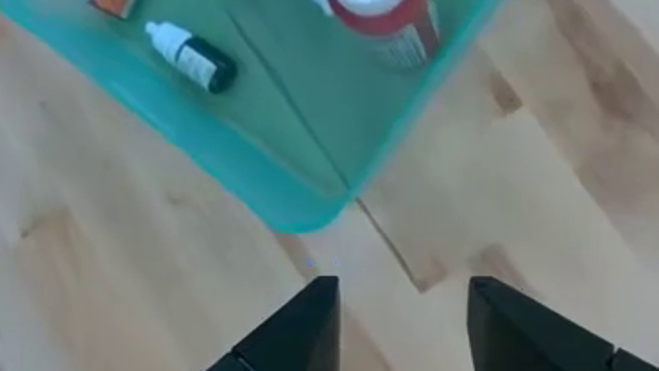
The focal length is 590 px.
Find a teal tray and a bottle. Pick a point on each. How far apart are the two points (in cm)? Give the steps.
Teal tray: at (294, 137), depth ≈ 28.2 cm
Bottle: at (187, 51), depth ≈ 27.2 cm
Difference in the image plane ≈ 6.3 cm
Depth difference = 28.2 − 27.2 = 1.0 cm
Distance = √(difference in the image plane² + depth difference²) = √(6.3² + 1.0²) = 6.4 cm
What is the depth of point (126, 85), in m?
0.264
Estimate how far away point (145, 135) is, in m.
0.299
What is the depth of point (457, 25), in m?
0.263
